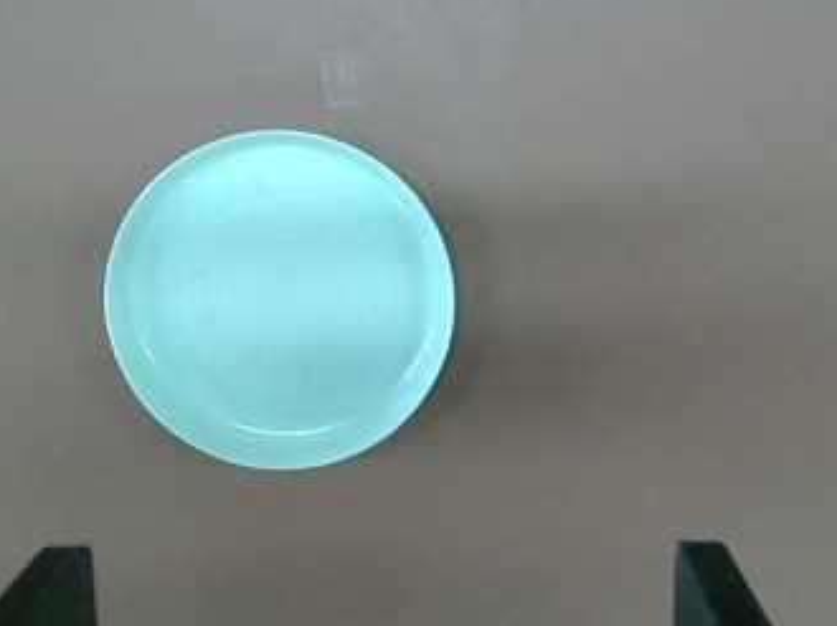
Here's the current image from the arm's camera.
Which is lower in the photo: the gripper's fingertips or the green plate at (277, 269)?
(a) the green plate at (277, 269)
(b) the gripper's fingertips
b

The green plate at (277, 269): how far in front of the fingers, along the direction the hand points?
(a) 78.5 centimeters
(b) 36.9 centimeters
b

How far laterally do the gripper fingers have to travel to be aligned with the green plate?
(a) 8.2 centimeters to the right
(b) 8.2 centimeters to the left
b

